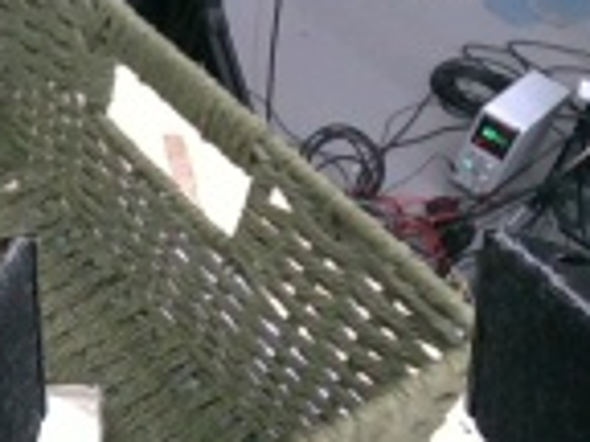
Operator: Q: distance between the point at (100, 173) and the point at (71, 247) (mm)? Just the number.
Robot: 41
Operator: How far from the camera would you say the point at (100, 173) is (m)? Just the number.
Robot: 0.344
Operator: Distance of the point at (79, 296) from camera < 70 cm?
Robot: Yes
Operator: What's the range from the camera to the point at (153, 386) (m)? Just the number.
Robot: 0.327
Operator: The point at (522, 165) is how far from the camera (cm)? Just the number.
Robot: 157.4
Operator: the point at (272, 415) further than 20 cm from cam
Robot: Yes
